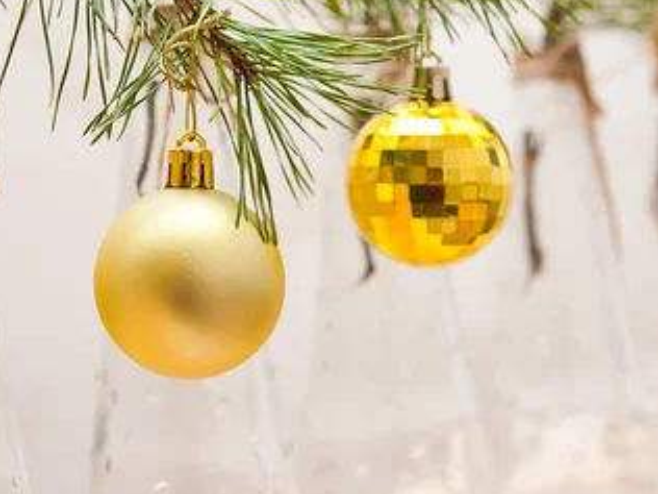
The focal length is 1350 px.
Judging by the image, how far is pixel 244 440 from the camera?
0.48m

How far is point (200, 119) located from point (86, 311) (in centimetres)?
16

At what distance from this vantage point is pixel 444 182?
0.45 metres

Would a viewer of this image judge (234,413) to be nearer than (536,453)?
Yes

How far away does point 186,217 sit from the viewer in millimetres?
385

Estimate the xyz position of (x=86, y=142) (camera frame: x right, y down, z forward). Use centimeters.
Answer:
(-11, -5, 61)

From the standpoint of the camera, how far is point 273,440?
49 cm

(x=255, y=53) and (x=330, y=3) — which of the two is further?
(x=330, y=3)

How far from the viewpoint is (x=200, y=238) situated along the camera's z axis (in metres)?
0.38

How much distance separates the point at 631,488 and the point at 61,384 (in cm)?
27

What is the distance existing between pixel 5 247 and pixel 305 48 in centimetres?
21

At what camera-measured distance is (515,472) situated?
64cm

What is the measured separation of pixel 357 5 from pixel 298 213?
141 millimetres

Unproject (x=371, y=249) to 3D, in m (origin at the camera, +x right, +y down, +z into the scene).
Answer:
(0.02, 0.00, 0.56)

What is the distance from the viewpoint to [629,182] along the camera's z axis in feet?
3.06

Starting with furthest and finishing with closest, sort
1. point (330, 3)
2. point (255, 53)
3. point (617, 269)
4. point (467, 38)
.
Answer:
1. point (467, 38)
2. point (617, 269)
3. point (330, 3)
4. point (255, 53)

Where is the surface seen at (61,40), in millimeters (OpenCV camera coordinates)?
(-118, -91, 598)

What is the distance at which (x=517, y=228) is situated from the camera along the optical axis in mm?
653

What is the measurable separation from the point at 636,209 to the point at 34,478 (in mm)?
498

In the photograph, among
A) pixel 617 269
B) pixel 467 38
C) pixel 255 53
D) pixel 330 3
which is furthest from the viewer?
pixel 467 38

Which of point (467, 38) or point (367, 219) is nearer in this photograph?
point (367, 219)

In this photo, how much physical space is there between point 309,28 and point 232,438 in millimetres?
250

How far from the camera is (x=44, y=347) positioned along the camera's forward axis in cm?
60
